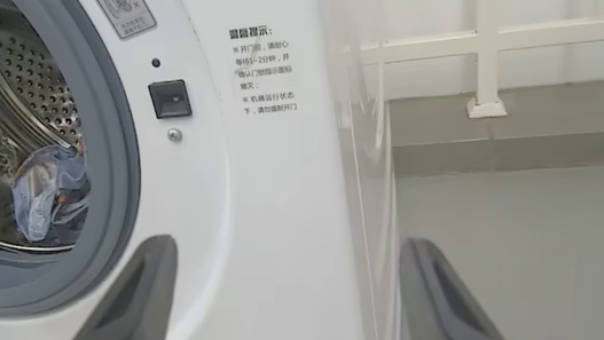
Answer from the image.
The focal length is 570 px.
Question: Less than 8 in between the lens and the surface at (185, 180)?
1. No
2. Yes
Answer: 1

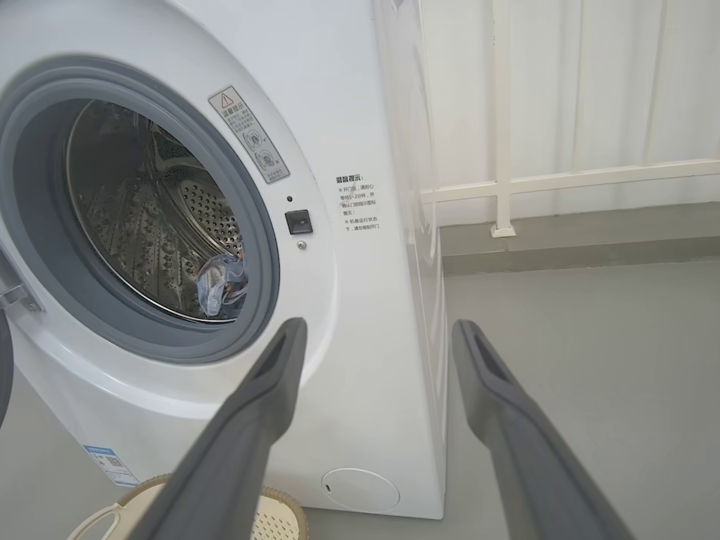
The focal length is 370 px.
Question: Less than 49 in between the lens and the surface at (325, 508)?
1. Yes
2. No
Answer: 1

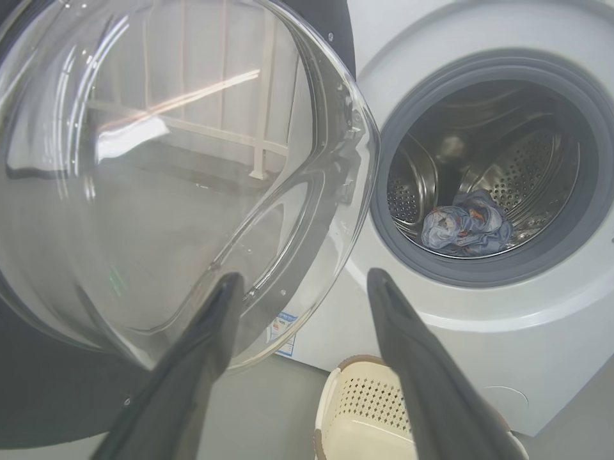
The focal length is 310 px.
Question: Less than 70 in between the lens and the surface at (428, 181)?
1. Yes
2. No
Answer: 1

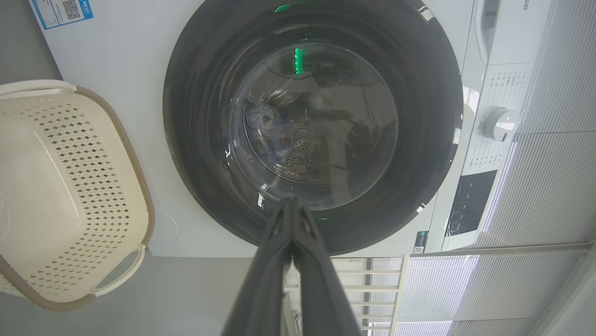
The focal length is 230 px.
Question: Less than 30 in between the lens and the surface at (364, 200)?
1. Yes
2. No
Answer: 1

